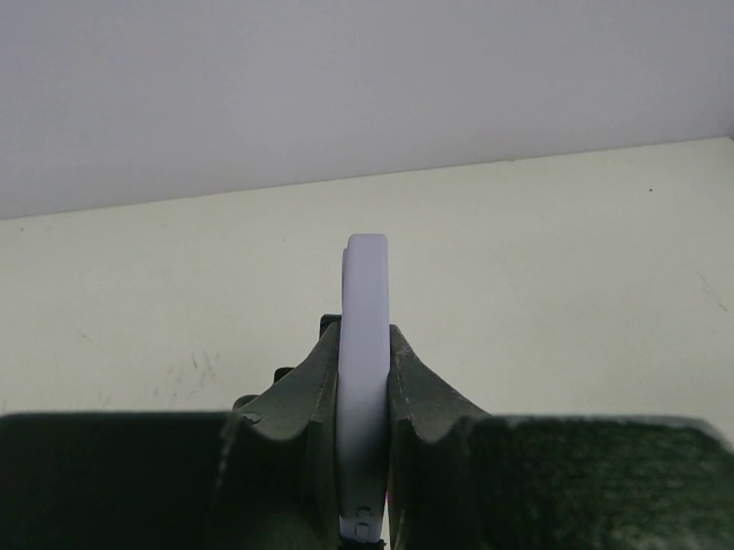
Measured from the camera, the spot at pixel column 178, row 227 is 49.6 cm away.
Seen from the camera, the spot at pixel column 85, row 170 lies at a depth of 47.2 cm.
Measured in 3D, the distance from the spot at pixel column 338, row 372 to the spot at pixel column 178, row 227 is 45.1 cm.
The spot at pixel column 615, row 175 is at a depth of 62.9 cm.
Of the spot at pixel column 338, row 372 and the spot at pixel column 671, row 348, the one sitting further away is the spot at pixel column 671, row 348.
By my estimate, the spot at pixel column 26, row 130 is 42.6 cm from the camera.
The camera is separated from the spot at pixel column 322, row 227 by 51.4 cm.
The spot at pixel column 26, row 130 and the spot at pixel column 322, row 227 sit about 30.0 cm from each other.
